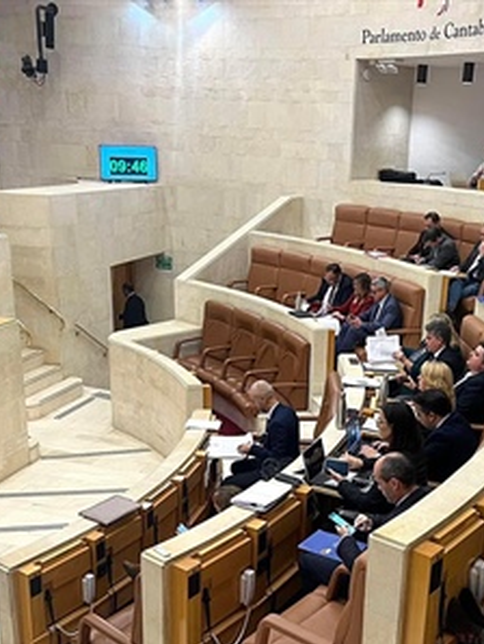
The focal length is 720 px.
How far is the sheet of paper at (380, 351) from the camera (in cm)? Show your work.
Opposite edges: (365, 348), (400, 348)
Physical size ≈ 29.7 cm
Apparent size = 400 - 365 = 35 px
Depth = focal length * physical size / apparent size = 720 * 29.7 / 35 = 611.0 cm
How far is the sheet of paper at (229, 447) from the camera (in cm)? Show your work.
Opposite edges: (207, 443), (253, 441)
Physical size ≈ 31.0 cm
Apparent size = sqrt((253 - 207)^2 + (443 - 441)^2) = 46 px
Depth = focal length * physical size / apparent size = 720 * 31.0 / 46 = 485.2 cm
